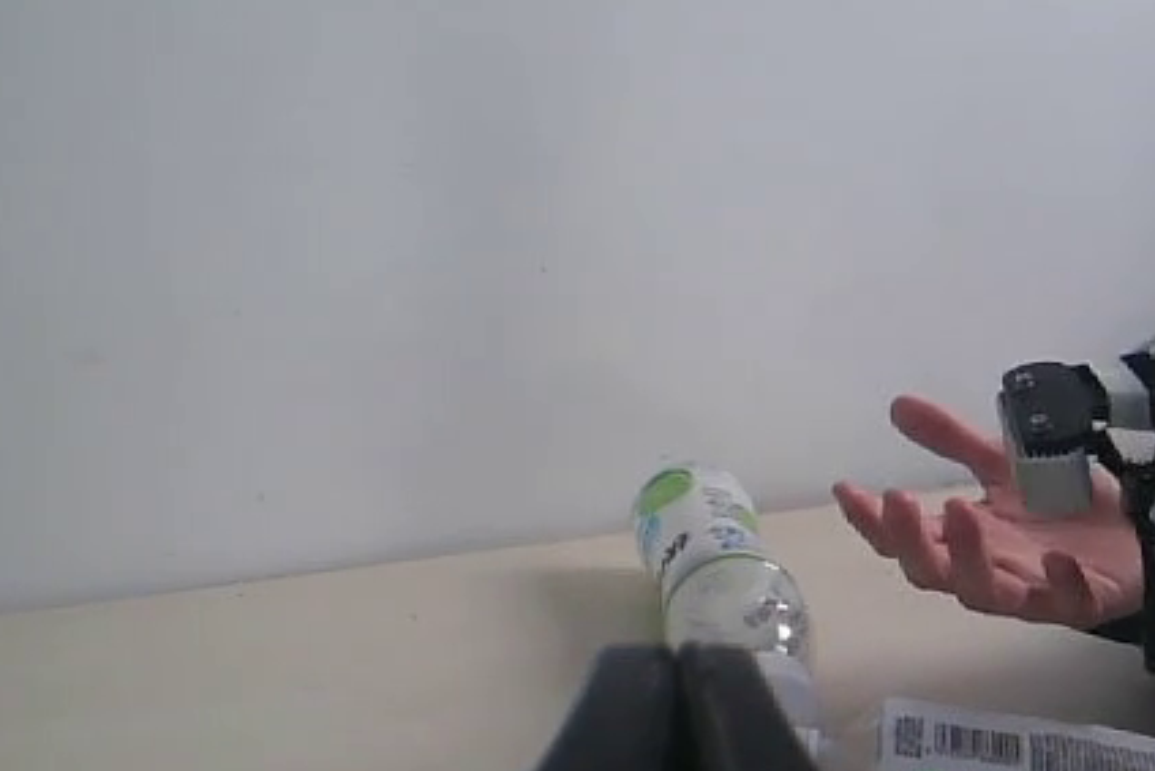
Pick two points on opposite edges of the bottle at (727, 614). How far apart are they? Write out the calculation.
Physical size ≈ 6.4 cm
Edge pixels: (666, 633), (799, 593)
Size in pixels = √((799 - 666)² + (633 - 593)²) = 139 px
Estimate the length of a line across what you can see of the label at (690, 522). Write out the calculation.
Physical size ≈ 6.4 cm
Edge pixels: (638, 547), (747, 497)
Size in pixels = √((747 - 638)² + (547 - 497)²) = 120 px
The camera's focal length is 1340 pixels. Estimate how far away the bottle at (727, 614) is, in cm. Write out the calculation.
Distance from the camera = focal length · physical size / size in pixels = 1340 · 6.4 / 139 = 61.7 cm
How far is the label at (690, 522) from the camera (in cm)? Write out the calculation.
Distance from the camera = focal length · physical size / size in pixels = 1340 · 6.4 / 120 = 71.5 cm
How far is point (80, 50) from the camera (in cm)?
60.4
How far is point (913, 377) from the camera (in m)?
0.88
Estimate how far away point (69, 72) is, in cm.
60.5
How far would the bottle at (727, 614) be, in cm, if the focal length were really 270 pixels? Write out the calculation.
Distance from the camera = focal length · physical size / size in pixels = 270 · 6.4 / 139 = 12.4 cm
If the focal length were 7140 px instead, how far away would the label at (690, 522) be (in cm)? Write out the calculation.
Distance from the camera = focal length · physical size / size in pixels = 7140 · 6.4 / 120 = 380.8 cm
